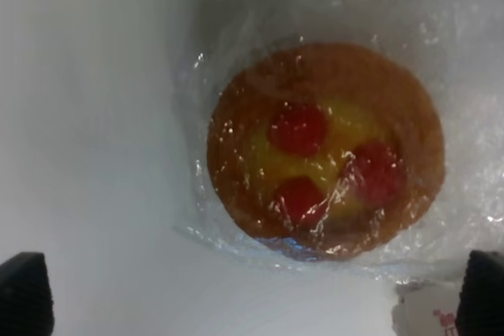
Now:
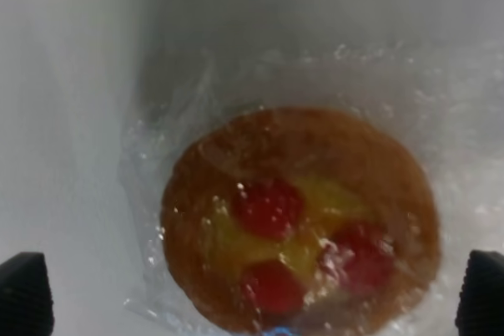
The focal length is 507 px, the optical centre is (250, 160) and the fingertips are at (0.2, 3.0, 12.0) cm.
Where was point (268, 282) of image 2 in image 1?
[297, 193]
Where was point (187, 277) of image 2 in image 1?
[230, 190]
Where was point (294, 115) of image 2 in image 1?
[324, 49]
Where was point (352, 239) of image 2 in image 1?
[369, 153]
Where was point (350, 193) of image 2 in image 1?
[369, 113]
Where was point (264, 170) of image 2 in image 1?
[298, 94]
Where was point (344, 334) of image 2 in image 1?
[360, 239]
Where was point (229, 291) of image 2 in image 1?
[265, 201]
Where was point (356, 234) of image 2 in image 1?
[372, 149]
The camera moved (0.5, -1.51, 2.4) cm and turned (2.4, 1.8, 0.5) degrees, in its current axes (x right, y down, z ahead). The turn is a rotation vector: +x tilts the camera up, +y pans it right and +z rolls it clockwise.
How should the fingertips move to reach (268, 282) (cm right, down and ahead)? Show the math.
In image 1: (297, 193)
Lens distortion: small
With the camera's turn undone = (297, 193) rotated by (-2.4, -1.8, -0.5) degrees = (281, 214)
Parallax in y = 214 - 282 = -68 px
Pixels from centre = 214 - 160 = 54 px
Depth = (focal length * move down - pixels from centre * move ahead) / parallax = (507 * (-1.51) - 54 * 2.4) / (-68) = (-765.57 - 129.6) / (-68) = -895.17 / (-68) = 13.2 cm
Right of the camera = (x - centre x) * depth / focal length = (268 - 250) * 13.2 / 507 = 0.5 cm
Down from the camera = (y - centre y) * depth / focal length = (282 - 160) * 13.2 / 507 = 3.2 cm
Offset = (right, down, depth) - fingertips = (0.5, 3.2, 13.2) - (0.2, 3.0, 12.0) = (0.3, 0.2, 1.2) cm
Is that point where the fingertips would close? maybe
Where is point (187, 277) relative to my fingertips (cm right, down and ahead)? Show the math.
In image 1: (230, 190)
Lens distortion: small
With the camera's turn undone = (230, 190) rotated by (-2.4, -1.8, -0.5) degrees = (214, 212)
Parallax in y = 212 - 277 = -65 px
Pixels from centre = 212 - 160 = 52 px
Depth = (focal length * move down - pixels from centre * move ahead) / parallax = (507 * (-1.51) - 52 * 2.4) / (-65) = (-765.57 - 124.8) / (-65) = -890.37 / (-65) = 13.7 cm
Right of the camera = (x - centre x) * depth / focal length = (187 - 250) * 13.7 / 507 = -1.7 cm
Down from the camera = (y - centre y) * depth / focal length = (277 - 160) * 13.7 / 507 = 3.2 cm
Offset = (right, down, depth) - fingertips = (-1.7, 3.2, 13.7) - (0.2, 3.0, 12.0) = (-1.9, 0.2, 1.7) cm
Is that point where the fingertips would close? no
